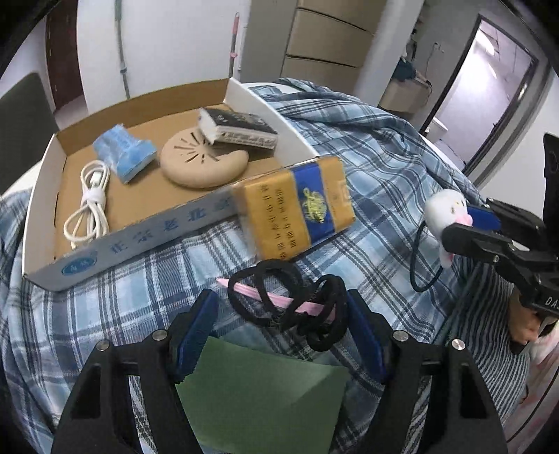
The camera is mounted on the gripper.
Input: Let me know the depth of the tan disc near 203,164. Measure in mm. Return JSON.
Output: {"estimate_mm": 162}
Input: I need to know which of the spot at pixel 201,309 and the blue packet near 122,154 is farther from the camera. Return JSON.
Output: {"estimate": "blue packet near 122,154"}
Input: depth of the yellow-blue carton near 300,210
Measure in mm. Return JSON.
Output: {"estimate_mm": 135}
